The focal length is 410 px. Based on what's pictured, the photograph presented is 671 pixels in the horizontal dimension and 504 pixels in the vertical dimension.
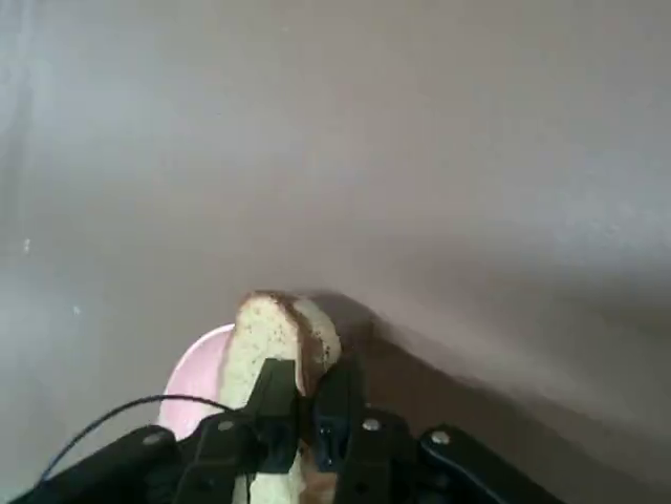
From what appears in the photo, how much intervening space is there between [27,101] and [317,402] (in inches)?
25.77

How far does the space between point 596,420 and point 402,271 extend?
103 millimetres

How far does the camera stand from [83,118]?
0.445m

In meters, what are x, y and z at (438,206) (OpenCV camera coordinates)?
(0.049, -0.025, 0.199)

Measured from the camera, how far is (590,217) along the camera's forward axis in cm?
16.1

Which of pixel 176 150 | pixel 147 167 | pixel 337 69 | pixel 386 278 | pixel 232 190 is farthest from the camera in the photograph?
pixel 147 167

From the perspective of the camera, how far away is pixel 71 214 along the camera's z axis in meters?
0.454

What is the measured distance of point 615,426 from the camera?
15.4cm

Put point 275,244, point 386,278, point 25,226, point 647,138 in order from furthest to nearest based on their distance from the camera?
point 25,226
point 275,244
point 386,278
point 647,138

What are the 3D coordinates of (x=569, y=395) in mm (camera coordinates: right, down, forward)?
(94, 56, 163)

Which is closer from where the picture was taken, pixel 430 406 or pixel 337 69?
pixel 430 406

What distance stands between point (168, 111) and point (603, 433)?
36.7cm

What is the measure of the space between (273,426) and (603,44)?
187 millimetres

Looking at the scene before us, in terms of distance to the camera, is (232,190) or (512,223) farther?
(232,190)

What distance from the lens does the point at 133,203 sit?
375mm

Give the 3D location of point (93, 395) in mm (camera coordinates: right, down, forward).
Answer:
(-249, 141, 409)

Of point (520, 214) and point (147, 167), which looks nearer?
point (520, 214)

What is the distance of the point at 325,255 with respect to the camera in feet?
0.787

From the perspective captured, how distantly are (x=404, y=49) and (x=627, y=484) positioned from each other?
0.218 m

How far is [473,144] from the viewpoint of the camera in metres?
0.191

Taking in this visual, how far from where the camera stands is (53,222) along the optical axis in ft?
1.588

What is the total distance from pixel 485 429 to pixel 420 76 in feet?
0.574

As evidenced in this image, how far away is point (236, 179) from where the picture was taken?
289 millimetres
